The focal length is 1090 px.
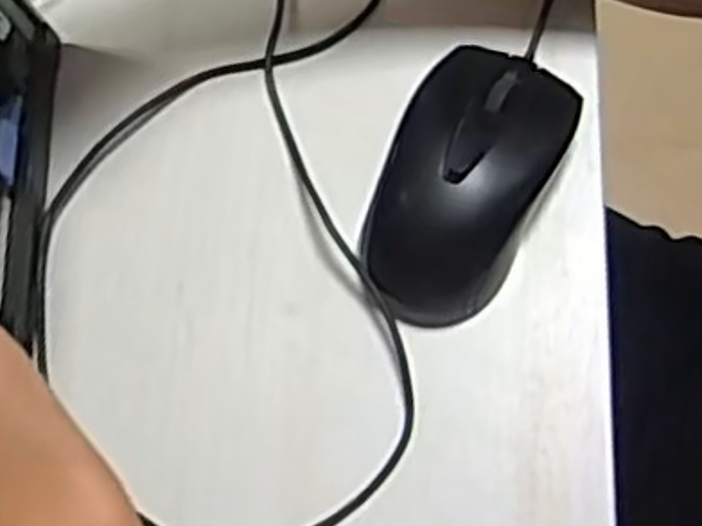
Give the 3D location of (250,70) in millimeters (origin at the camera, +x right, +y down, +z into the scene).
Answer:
(-39, -76, 434)

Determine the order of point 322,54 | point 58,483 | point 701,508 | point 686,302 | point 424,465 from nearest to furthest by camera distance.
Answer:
1. point 58,483
2. point 424,465
3. point 322,54
4. point 701,508
5. point 686,302

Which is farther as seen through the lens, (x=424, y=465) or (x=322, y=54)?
(x=322, y=54)

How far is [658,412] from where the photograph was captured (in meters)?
0.554

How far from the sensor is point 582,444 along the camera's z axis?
38.6 centimetres

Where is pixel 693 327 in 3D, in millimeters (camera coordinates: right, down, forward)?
(190, 36, 593)

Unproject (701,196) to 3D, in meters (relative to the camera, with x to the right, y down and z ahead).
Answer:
(0.370, -0.069, 1.124)

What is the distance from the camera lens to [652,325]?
593 mm

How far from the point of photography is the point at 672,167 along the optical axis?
3.633ft

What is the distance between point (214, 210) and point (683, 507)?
27.2 centimetres

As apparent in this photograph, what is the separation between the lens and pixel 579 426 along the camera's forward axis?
0.387 m

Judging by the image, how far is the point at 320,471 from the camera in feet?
1.263

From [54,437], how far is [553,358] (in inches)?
8.52

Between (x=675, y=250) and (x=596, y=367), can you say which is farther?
(x=675, y=250)

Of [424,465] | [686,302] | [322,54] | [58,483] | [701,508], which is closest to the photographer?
[58,483]

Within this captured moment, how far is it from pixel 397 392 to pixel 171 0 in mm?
184

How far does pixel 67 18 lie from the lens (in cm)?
44.8

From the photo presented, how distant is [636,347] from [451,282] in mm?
229

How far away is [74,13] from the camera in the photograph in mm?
449

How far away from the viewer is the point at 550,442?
0.386 m

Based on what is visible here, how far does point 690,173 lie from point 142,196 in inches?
32.25

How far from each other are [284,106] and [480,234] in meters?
0.095

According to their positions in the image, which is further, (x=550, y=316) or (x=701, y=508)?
(x=701, y=508)
